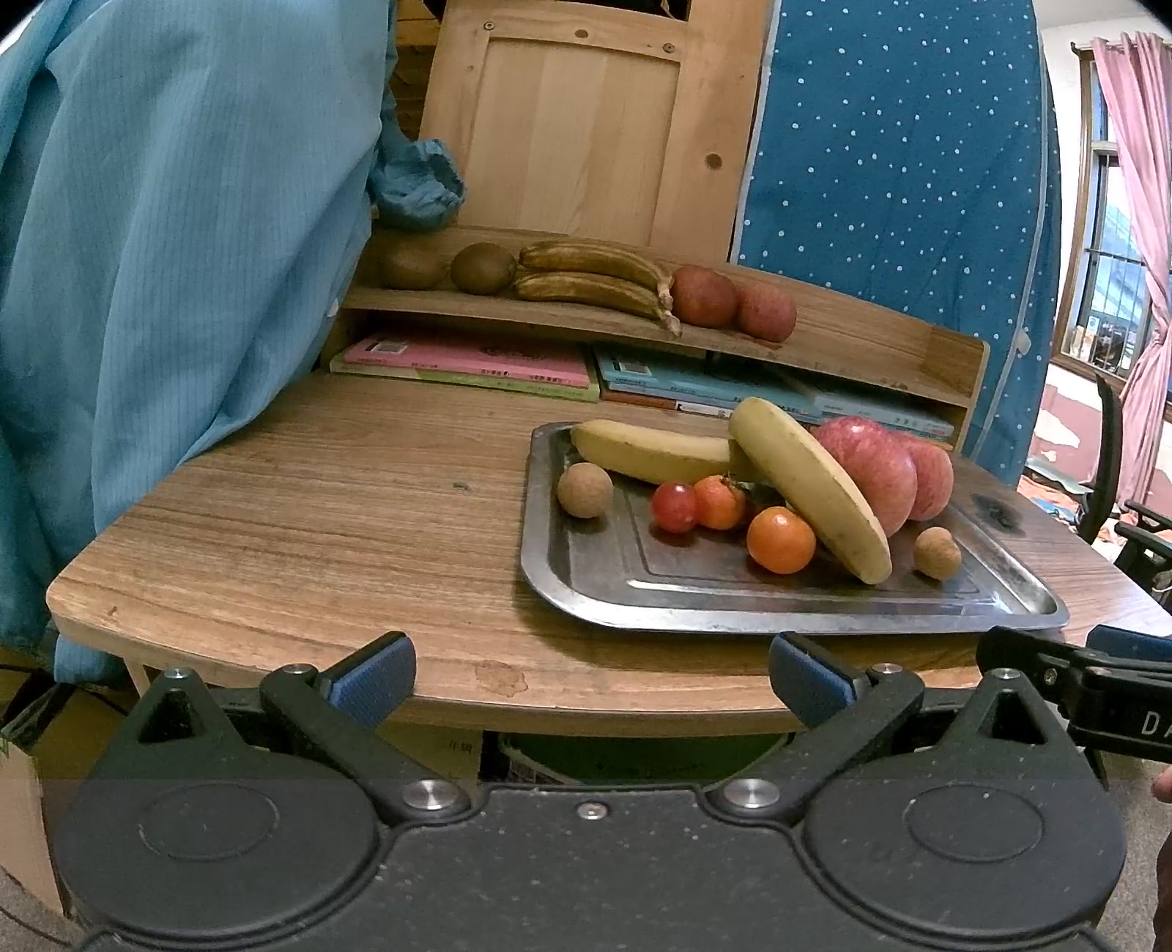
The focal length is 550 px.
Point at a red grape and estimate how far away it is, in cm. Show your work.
Location: (673, 504)
Opposite edges: (674, 482), (674, 533)
Size in pixels = 533 - 482 = 51 px
Real size ≈ 2.4 cm
Distance from the camera = focal length · real size / size in pixels = 550 · 2.4 / 51 = 25.9 cm
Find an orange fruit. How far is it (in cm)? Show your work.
Location: (779, 540)
Opposite edges: (761, 567), (799, 517)
Size in pixels = √((799 - 761)² + (567 - 517)²) = 63 px
Real size ≈ 2.9 cm
Distance from the camera = focal length · real size / size in pixels = 550 · 2.9 / 63 = 25.3 cm
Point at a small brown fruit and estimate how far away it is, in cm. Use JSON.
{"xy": [937, 553], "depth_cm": 25.1}
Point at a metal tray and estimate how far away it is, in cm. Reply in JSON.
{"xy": [616, 573], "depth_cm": 22.6}
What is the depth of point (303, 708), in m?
0.075
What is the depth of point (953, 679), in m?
0.185
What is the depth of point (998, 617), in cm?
20.7
